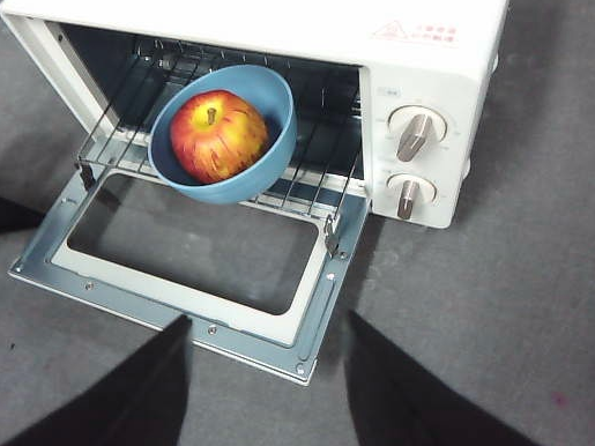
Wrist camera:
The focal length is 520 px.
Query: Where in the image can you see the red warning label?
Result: 417,34
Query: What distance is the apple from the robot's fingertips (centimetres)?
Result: 27.7 centimeters
